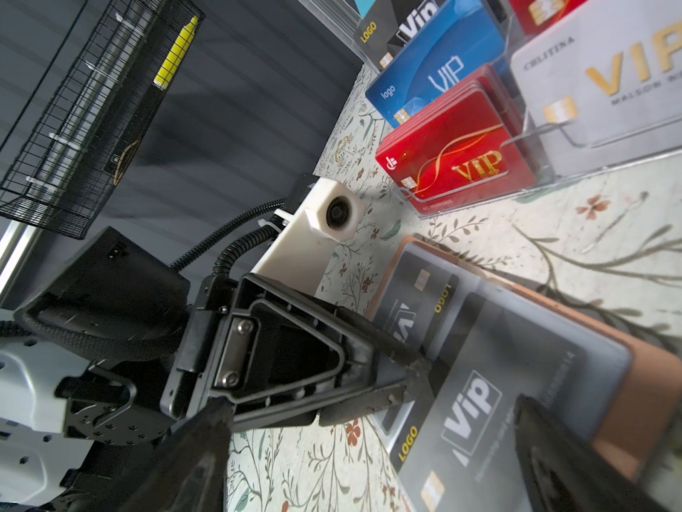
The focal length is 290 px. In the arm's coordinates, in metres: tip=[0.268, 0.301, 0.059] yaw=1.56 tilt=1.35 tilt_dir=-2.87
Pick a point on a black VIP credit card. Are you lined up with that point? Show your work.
Black VIP credit card: pixel (467, 421)
Going straight down, the gripper lands at: (461, 435)
Error right in the picture ≈ 0.004 m
Error up in the picture ≈ 0.004 m
Picture right, in the arm's axes = (cos(yaw), sin(yaw)) = (cos(1.56), sin(1.56)) = (0.011, 1.000)
Picture up, in the arm's axes = (-sin(yaw), cos(yaw)) = (-1.000, 0.011)
Move = error right × picture right + error up × picture up = 0.004 × (0.011, 1.000) + 0.004 × (-1.000, 0.011) = (-0.004, 0.004) m
New position = tip + move = (0.268, 0.301) + (-0.004, 0.004) = (0.264, 0.305) m
Length of the move = √((-0.004)² + 0.004²) = 0.006 m
Lined up (within 0.02 m)? 0.006 < 0.02, so yes
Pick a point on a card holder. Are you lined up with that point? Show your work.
Card holder: pixel (644, 389)
Going straight down, the gripper lands at: (461, 435)
Error right in the picture ≈ 0.064 m
Error up in the picture ≈ 0.001 m
Picture right, in the arm's axes = (cos(yaw), sin(yaw)) = (cos(1.56), sin(1.56)) = (0.011, 1.000)
Picture up, in the arm's axes = (-sin(yaw), cos(yaw)) = (-1.000, 0.011)
Move = error right × picture right + error up × picture up = 0.064 × (0.011, 1.000) + 0.001 × (-1.000, 0.011) = (0.000, 0.064) m
New position = tip + move = (0.268, 0.301) + (0.000, 0.064) = (0.268, 0.365) m
Length of the move = √(0.000² + 0.064²) = 0.064 m
Lined up (within 0.02 m)? 0.064 ≥ 0.02, so no
